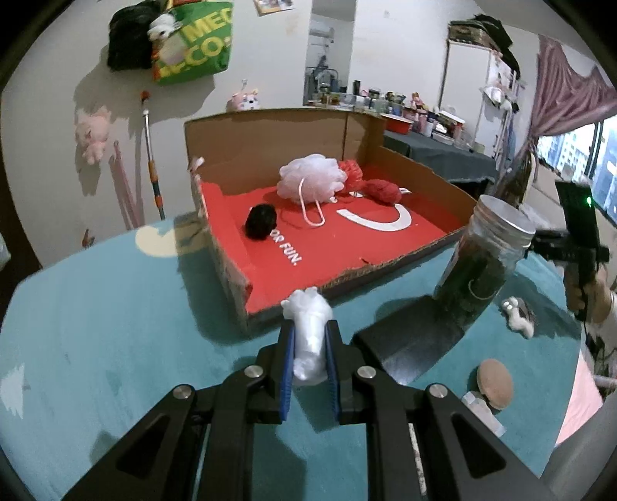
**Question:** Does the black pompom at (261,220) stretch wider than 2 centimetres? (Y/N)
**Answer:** Y

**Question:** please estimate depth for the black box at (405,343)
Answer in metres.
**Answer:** 0.115

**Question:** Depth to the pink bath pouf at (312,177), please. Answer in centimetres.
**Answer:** 29.7

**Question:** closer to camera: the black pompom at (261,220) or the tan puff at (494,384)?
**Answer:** tan puff

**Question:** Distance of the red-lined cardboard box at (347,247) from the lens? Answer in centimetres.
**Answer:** 27.1

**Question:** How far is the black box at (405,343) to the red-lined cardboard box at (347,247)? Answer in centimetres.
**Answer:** 16.9

